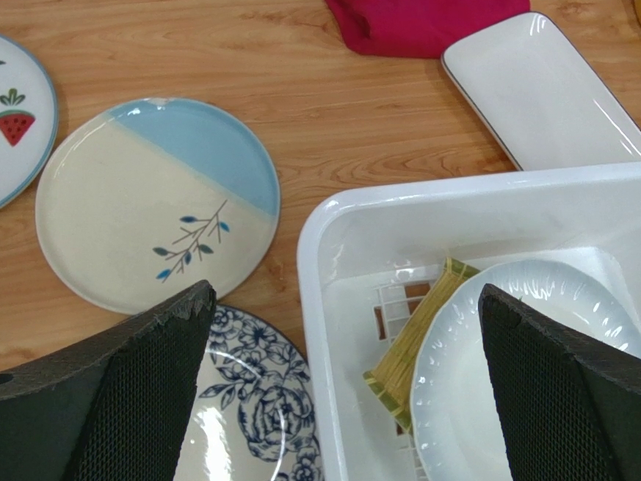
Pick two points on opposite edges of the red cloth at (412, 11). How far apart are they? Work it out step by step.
Physical span ≈ 22.0 cm
Opposite edges: (332, 11), (526, 11)
Apparent span = 526 - 332 = 194 px
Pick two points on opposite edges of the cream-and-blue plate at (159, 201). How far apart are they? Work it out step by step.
Physical span ≈ 20.8 cm
Opposite edges: (37, 225), (277, 180)
Apparent span = √((277 - 37)² + (225 - 180)²) = 244 px
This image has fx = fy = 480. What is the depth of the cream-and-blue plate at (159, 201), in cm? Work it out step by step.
Depth = focal length · physical span / apparent span = 480 · 20.8 / 244 = 40.9 cm
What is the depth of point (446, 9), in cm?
51.4
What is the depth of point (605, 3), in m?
0.60
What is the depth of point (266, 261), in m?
0.43
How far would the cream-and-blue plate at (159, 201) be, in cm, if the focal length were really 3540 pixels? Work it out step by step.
Depth = focal length · physical span / apparent span = 3540 · 20.8 / 244 = 301.8 cm
